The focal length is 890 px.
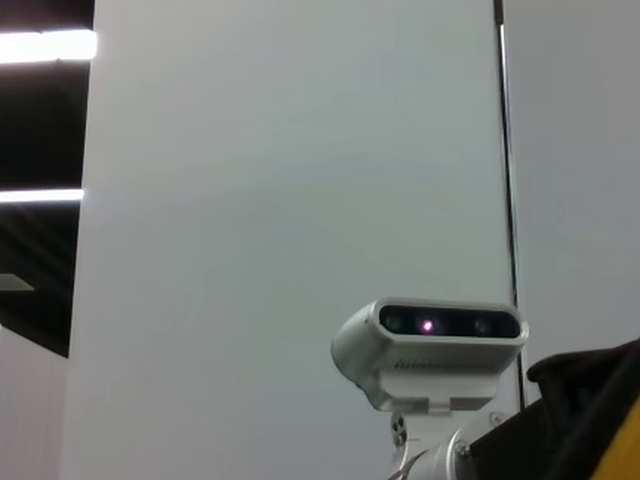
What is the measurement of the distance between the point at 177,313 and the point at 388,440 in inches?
8.65

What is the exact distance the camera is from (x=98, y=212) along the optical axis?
848mm

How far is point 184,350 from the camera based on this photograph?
0.776m

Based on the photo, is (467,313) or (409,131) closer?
(467,313)

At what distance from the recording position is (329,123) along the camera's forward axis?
81.2 centimetres

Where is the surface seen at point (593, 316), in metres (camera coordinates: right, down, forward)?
(0.217, 0.061, 0.701)

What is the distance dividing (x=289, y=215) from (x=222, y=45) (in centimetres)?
19.1

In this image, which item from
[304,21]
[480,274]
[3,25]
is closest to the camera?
[480,274]

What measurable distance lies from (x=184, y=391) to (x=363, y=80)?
0.317 meters

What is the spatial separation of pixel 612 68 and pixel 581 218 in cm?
13.8

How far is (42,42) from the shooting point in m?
4.283

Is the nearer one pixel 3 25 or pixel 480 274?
pixel 480 274

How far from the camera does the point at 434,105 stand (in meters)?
0.791

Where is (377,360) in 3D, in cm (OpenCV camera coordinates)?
(2.6, 5.5, 40.8)

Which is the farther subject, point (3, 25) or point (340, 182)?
point (3, 25)

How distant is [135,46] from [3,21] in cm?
380.1

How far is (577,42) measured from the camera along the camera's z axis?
0.778 m

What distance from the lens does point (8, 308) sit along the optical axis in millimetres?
7206

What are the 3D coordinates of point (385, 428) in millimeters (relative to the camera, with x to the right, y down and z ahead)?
(52, 151, 708)

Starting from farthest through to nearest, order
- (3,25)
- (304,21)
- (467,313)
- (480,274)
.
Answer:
(3,25), (304,21), (480,274), (467,313)

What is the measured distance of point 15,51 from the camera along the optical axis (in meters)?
4.302

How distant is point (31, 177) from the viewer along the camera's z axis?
17.703ft

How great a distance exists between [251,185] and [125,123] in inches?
5.86
